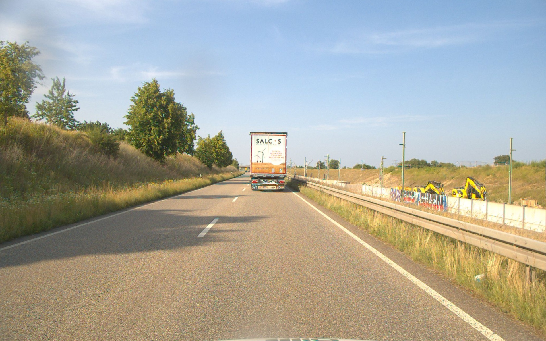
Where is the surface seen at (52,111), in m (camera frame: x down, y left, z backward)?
(-8.33, 34.88, -71.13)

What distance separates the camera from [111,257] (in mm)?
8200

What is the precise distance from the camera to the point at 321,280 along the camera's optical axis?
21.4 ft

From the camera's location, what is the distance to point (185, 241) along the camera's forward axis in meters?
10.0

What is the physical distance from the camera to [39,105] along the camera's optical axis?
238ft

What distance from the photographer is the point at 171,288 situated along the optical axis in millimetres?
6053

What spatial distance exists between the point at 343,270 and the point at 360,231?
16.1 feet

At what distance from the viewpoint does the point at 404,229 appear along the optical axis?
942 centimetres

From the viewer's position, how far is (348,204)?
1641 centimetres

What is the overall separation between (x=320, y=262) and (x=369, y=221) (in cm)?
478

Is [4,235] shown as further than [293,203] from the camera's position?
No

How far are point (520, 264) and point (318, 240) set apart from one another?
5.44m

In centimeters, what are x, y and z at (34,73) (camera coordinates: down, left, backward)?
(-425, 1151, -2178)

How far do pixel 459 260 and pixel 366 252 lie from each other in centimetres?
209

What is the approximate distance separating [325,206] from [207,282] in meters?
13.7

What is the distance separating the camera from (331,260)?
8071mm

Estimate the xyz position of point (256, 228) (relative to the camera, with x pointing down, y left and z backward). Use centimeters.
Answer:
(155, 55, -1232)

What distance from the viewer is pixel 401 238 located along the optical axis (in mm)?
9478

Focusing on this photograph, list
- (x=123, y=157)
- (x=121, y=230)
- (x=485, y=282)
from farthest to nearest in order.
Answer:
(x=123, y=157), (x=121, y=230), (x=485, y=282)

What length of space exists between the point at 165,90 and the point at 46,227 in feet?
126

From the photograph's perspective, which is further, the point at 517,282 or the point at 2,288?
the point at 2,288

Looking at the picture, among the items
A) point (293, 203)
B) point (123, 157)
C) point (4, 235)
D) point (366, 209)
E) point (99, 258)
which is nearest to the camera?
point (99, 258)
